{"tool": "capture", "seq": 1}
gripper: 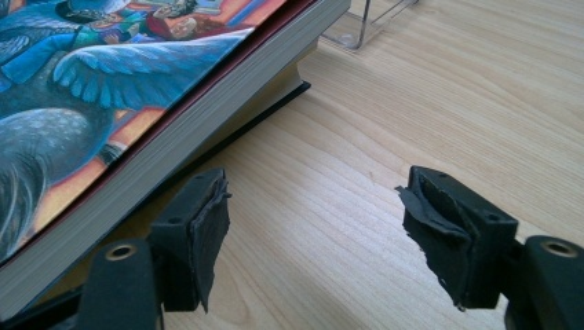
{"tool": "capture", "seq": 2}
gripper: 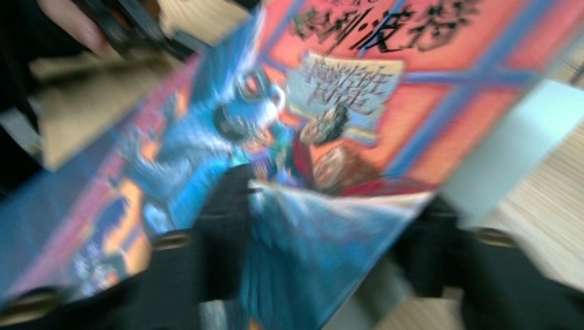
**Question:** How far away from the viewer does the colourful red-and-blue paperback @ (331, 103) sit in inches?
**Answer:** approx. 4.3 in

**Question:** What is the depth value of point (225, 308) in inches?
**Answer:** approx. 3.2 in

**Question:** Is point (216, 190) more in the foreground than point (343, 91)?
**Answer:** yep

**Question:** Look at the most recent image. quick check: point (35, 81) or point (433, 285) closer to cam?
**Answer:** point (433, 285)

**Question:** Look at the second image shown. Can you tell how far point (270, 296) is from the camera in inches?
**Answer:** approx. 3.1 in

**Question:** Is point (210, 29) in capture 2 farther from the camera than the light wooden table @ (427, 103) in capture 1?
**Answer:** yep

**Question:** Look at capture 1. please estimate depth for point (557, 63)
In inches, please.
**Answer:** approx. 9.2 in

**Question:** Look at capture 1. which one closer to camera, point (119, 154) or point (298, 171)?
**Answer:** point (119, 154)

